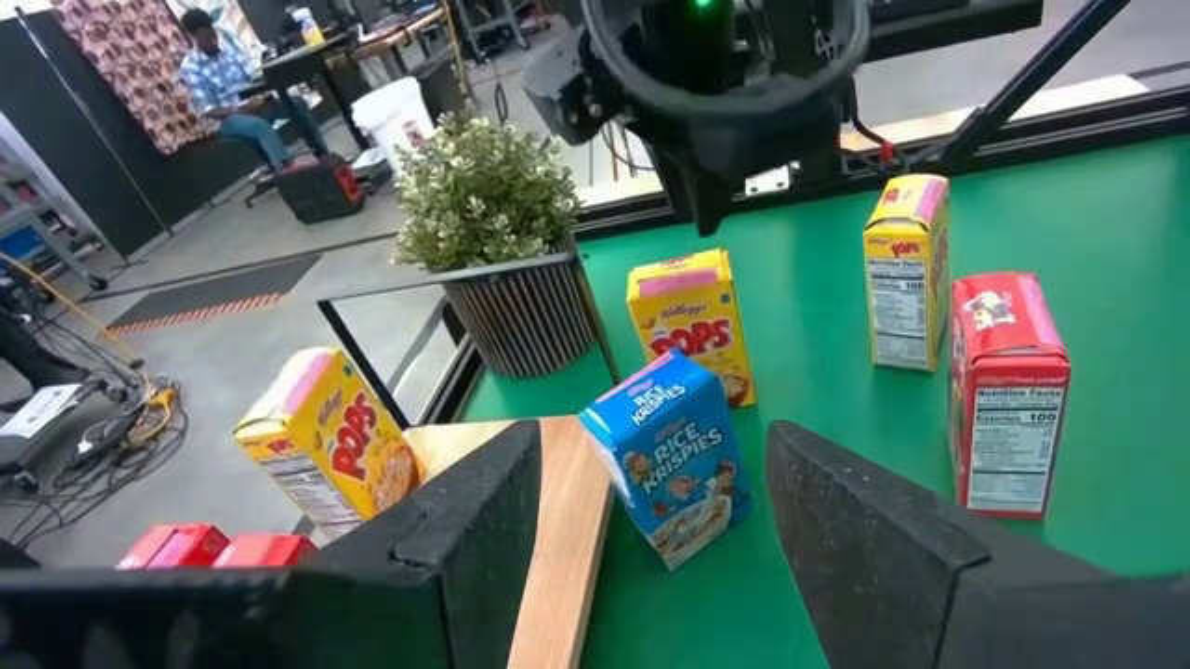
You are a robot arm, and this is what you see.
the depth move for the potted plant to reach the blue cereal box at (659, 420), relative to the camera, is closer
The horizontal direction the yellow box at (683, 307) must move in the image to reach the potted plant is left.
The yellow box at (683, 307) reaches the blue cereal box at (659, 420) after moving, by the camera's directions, 3 centimetres to the left, 7 centimetres down and 10 centimetres back.
